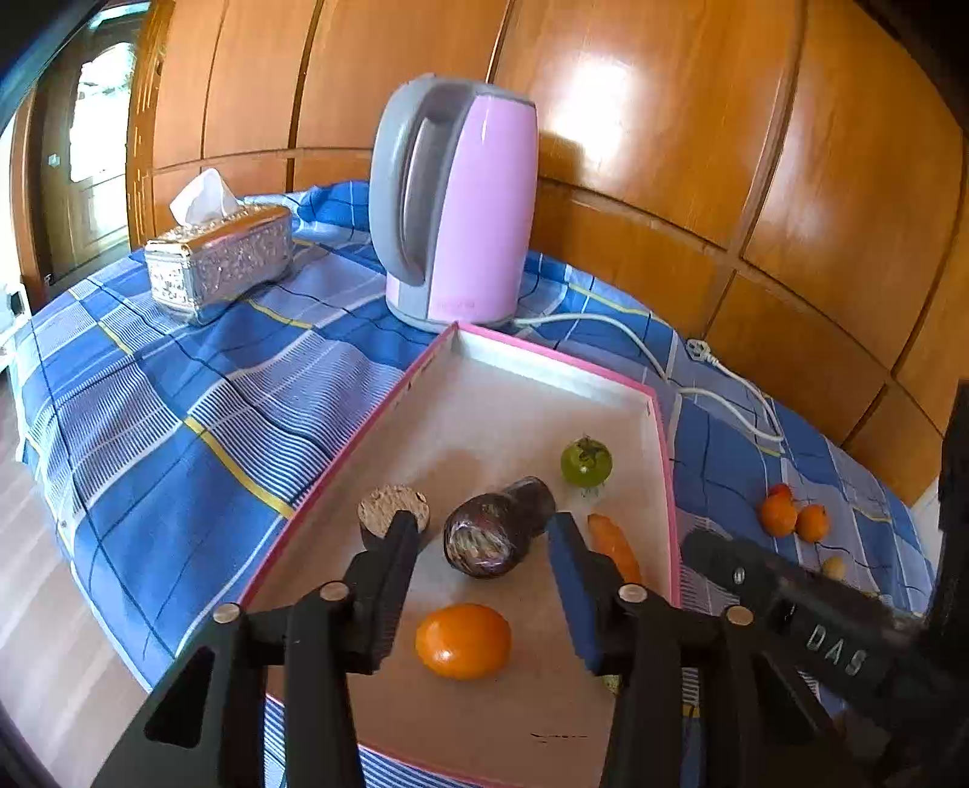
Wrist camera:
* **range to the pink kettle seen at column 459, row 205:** 27.2 cm.
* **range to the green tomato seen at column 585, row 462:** 21.7 cm.
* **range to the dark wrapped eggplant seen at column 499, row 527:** 17.6 cm.
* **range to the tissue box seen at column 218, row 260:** 29.1 cm.
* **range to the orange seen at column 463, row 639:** 12.8 cm.
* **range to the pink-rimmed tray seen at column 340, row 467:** 18.3 cm.
